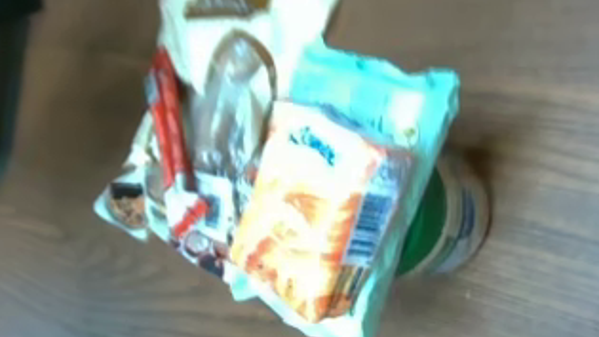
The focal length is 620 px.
Is the spot at pixel column 518, row 58 less than 44 cm away from where the picture was taken?
yep
The spot at pixel column 2, row 33 is how far from the camera, in cm? Use a full sentence.
Looking through the camera, the spot at pixel column 2, row 33 is about 59.7 cm away.
I'm trying to figure out how much farther back the spot at pixel column 21, row 263 is than the spot at pixel column 554, row 58. Any idea, in cm? Use a full sentence.
The depth gap between the spot at pixel column 554, row 58 and the farther spot at pixel column 21, row 263 is 27.6 cm.
Seen from the camera, which is farther off, the spot at pixel column 569, row 248 or the spot at pixel column 288, row 229? Use a full sentence.
Of the two, the spot at pixel column 569, row 248 and the spot at pixel column 288, row 229, the farther is the spot at pixel column 569, row 248.
What's the distance between the spot at pixel column 2, row 33 and the spot at pixel column 569, row 248, in cm? Use a full sentence.
Measured in 3D, the distance from the spot at pixel column 2, row 33 to the spot at pixel column 569, row 248 is 54.2 cm.
From the camera, how far is the spot at pixel column 548, row 307, in cm? Use a full sentence.
As far as I can tell, the spot at pixel column 548, row 307 is 30.5 cm from the camera.
